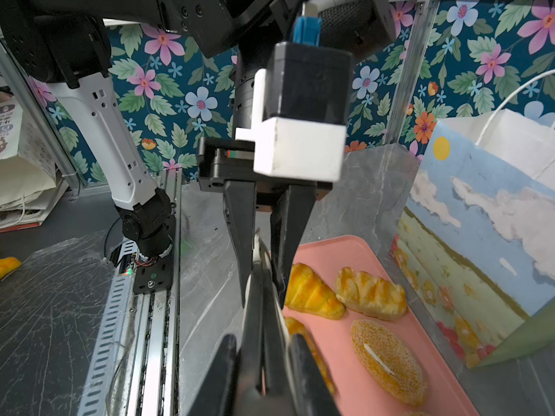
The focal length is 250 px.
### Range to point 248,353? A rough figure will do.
about 8 centimeters

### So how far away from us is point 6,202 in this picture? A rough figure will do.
about 58 centimeters

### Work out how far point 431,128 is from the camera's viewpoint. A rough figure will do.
about 77 centimeters

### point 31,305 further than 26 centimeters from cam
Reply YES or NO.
YES

